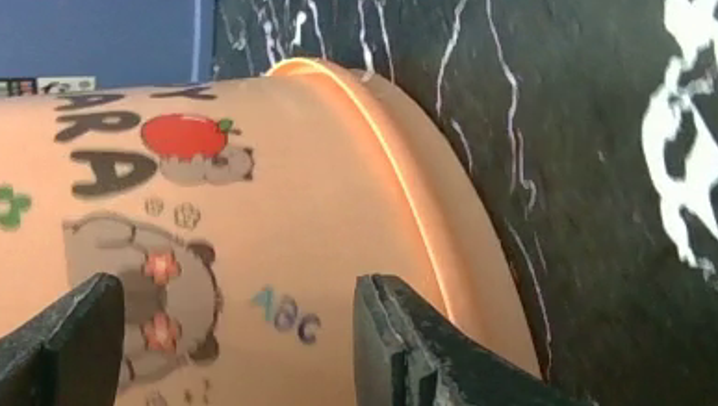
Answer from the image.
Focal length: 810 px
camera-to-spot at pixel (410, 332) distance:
10.8 cm.
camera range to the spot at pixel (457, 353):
10.2 cm.
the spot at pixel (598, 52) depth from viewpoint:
14.8 cm.
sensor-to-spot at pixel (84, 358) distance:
10.9 cm.
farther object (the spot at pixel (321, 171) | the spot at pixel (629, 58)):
The spot at pixel (321, 171).
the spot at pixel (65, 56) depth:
44.8 cm.
